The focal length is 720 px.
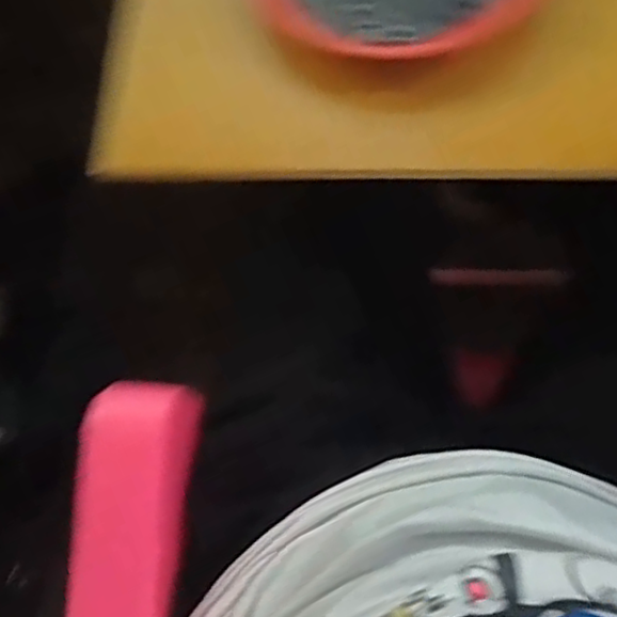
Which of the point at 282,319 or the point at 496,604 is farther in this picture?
the point at 282,319

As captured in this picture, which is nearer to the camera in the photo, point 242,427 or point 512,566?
point 512,566

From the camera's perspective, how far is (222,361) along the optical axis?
531 mm

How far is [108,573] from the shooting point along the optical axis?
0.43 meters

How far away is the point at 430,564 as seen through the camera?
0.36 meters

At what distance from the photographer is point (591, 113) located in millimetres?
468

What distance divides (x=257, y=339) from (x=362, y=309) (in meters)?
0.08

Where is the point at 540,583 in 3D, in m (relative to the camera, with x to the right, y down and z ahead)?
(0.108, 0.128, 0.328)

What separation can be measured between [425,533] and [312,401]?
0.17m

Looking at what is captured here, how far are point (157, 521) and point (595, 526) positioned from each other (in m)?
0.25

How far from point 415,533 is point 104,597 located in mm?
184

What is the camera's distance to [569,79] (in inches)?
18.37

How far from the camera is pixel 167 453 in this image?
1.473ft

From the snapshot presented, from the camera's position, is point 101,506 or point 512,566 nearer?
point 512,566

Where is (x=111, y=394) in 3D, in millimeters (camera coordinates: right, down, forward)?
(-118, 52, 452)

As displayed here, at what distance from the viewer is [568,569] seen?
0.33 metres

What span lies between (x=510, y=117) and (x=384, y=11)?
0.12 meters

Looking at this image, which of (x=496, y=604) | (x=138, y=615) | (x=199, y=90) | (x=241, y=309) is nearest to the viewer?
(x=496, y=604)

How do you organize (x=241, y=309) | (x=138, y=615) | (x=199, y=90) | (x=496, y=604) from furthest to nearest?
(x=241, y=309) → (x=199, y=90) → (x=138, y=615) → (x=496, y=604)

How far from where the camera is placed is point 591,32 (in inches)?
17.69

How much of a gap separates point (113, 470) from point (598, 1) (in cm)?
42.0

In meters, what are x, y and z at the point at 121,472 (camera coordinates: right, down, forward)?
(-0.109, 0.096, 0.438)

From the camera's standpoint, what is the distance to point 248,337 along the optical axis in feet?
1.77
